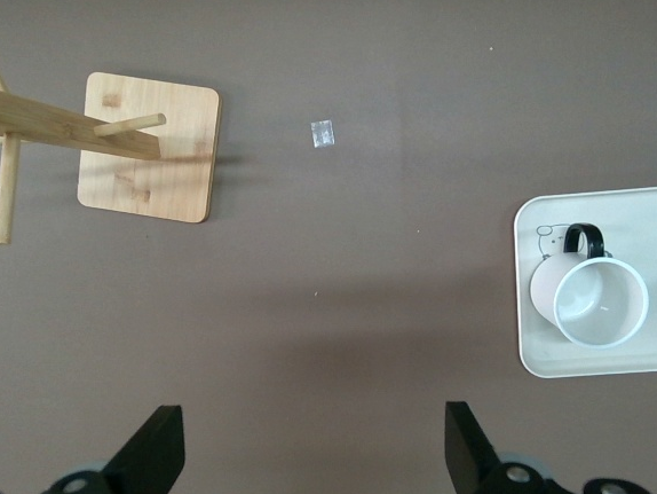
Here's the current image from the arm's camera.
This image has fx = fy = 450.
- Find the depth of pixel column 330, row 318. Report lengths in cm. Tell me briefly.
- I'd estimate 54.9 centimeters.
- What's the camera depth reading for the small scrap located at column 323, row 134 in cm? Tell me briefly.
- I'd estimate 52.8 centimeters.
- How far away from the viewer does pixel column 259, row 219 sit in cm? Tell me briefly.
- Maybe 54.4 centimeters.
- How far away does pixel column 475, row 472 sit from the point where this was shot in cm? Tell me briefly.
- About 11.2 centimeters.
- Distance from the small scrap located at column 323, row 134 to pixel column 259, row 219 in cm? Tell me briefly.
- ~12.8 centimeters
